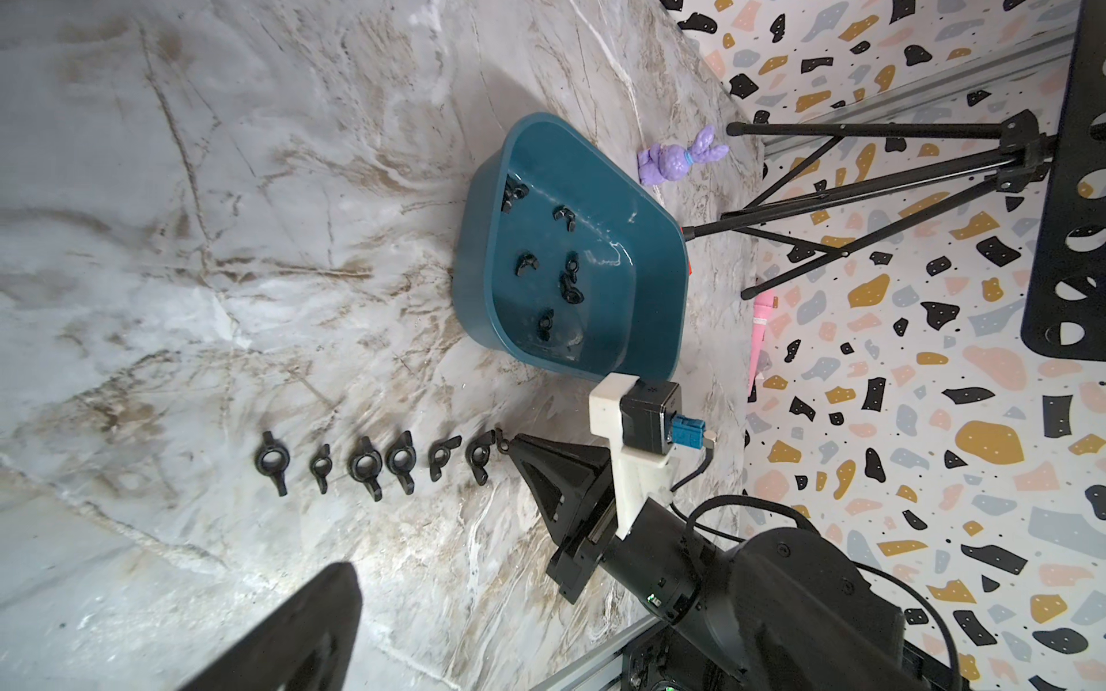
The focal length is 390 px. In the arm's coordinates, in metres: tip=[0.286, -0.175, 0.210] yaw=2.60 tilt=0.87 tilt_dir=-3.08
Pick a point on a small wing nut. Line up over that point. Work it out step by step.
Small wing nut: at (500, 444)
Going straight down, the gripper lands at: (325, 447)
Offset right in the picture ≈ 0.131 m
Offset up in the picture ≈ -0.020 m
Picture right, in the arm's axes = (cos(yaw), sin(yaw)) = (cos(2.60), sin(2.60)) = (-0.857, 0.516)
Picture up, in the arm's axes = (-sin(yaw), cos(yaw)) = (-0.516, -0.857)
Move = offset right × picture right + offset up × picture up = 0.131 × (-0.857, 0.516) + (-0.020) × (-0.516, -0.857) = (-0.102, 0.085) m
New position = tip + move = (0.286, -0.175) + (-0.102, 0.085) = (0.184, -0.090) m
Length of the move = √((-0.102)² + 0.085²) = 0.133 m
Lined up to begin with (within 0.02 m)? 0.133 ≥ 0.02, so no
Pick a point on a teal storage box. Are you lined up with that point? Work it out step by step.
Teal storage box: at (657, 299)
Going straight down, the gripper lands at: (325, 447)
Offset right in the picture ≈ 0.310 m
Offset up in the picture ≈ 0.104 m
Picture right, in the arm's axes = (cos(yaw), sin(yaw)) = (cos(2.60), sin(2.60)) = (-0.857, 0.516)
Picture up, in the arm's axes = (-sin(yaw), cos(yaw)) = (-0.516, -0.857)
Move = offset right × picture right + offset up × picture up = 0.310 × (-0.857, 0.516) + 0.104 × (-0.516, -0.857) = (-0.319, 0.071) m
New position = tip + move = (0.286, -0.175) + (-0.319, 0.071) = (-0.033, -0.104) m
Length of the move = √((-0.319)² + 0.071²) = 0.327 m
Lined up (within 0.02 m)? 0.327 ≥ 0.02, so no
